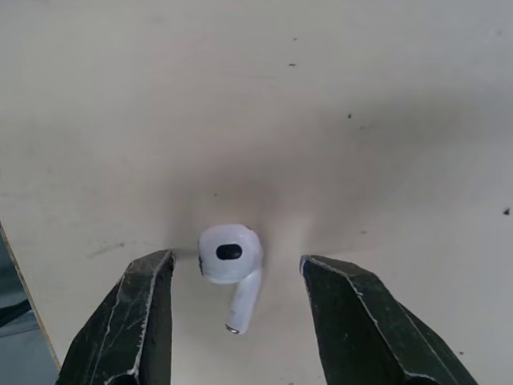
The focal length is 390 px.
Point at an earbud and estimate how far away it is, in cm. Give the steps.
Position in the image: (230, 249)
Edge pixels: (208, 279), (260, 279)
Span in pixels = 260 - 208 = 52 px
Physical span: about 1.5 cm
Distance = focal length * physical span / span in pixels = 390 * 1.5 / 52 = 11.2 cm
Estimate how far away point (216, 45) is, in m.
0.089
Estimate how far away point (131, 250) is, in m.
0.107
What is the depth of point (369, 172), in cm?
10.0
